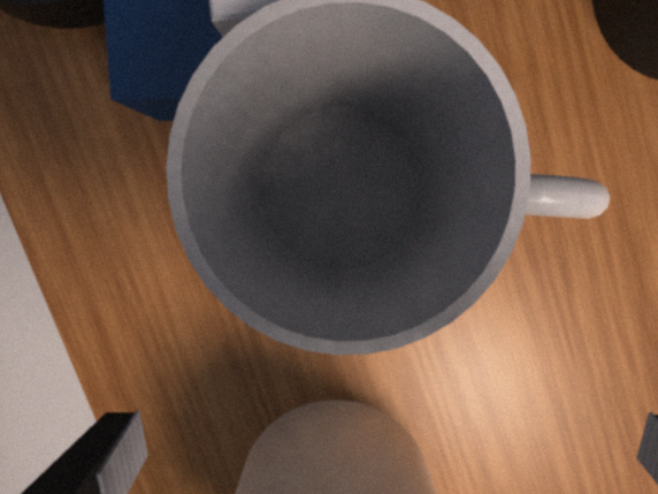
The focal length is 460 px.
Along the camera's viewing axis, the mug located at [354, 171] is 193 mm out.
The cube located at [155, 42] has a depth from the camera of 152 mm.
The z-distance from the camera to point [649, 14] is 164 mm.
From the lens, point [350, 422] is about 188 mm away.
